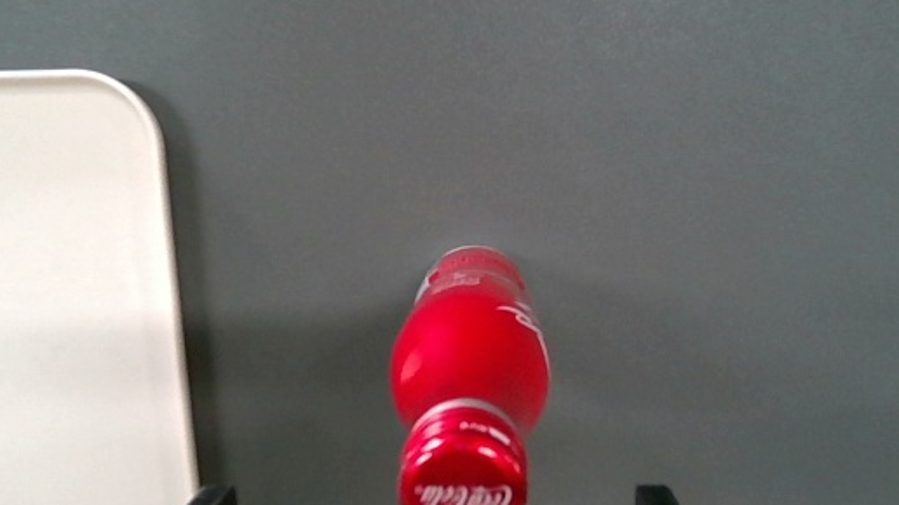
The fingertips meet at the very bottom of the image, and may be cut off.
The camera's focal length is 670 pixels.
The axial distance from the jaws to the coke bottle seen at (467, 392) is 1.6 cm.
The side-to-side move that centers the gripper on the coke bottle seen at (467, 392) is 0.9 cm right.
Aiming the end effector at the coke bottle seen at (467, 392) requires, in the camera image, a move up.
